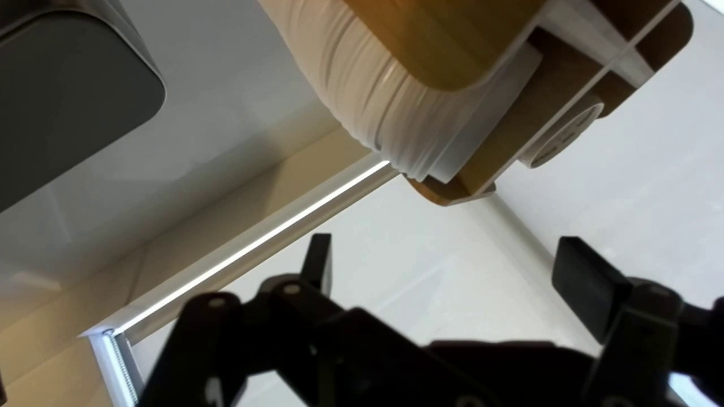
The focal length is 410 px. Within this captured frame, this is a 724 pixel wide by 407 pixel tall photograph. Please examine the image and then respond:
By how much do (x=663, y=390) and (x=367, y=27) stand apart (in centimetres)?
15.5

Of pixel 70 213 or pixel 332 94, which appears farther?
pixel 70 213

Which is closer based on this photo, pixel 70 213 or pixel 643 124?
pixel 70 213

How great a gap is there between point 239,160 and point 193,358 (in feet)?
2.611

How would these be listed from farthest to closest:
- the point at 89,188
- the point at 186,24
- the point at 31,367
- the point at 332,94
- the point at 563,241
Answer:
1. the point at 31,367
2. the point at 89,188
3. the point at 186,24
4. the point at 332,94
5. the point at 563,241

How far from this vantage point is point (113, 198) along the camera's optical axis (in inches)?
28.82

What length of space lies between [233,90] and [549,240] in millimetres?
722

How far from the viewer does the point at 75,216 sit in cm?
71.2

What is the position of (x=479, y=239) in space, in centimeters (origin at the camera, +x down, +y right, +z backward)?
(7.9, 26.0, -93.6)

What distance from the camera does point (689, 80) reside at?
0.940 m

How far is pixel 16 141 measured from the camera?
328 millimetres

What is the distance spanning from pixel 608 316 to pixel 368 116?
120 mm

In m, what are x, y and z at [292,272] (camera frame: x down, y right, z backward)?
(0.153, -0.163, -0.943)

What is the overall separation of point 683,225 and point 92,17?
109.5 cm

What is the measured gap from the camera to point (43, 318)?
2.784 ft

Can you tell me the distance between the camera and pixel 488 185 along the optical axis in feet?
0.844

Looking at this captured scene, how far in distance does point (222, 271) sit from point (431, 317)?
1.550 ft

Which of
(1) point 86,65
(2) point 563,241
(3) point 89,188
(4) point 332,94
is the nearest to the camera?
(2) point 563,241

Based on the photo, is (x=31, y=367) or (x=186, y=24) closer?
(x=186, y=24)

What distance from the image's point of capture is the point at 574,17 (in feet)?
0.471

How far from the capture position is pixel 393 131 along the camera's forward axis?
18.2 centimetres

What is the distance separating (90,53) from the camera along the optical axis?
301 mm

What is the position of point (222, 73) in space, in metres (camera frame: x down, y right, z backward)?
(-0.206, -0.223, -0.651)
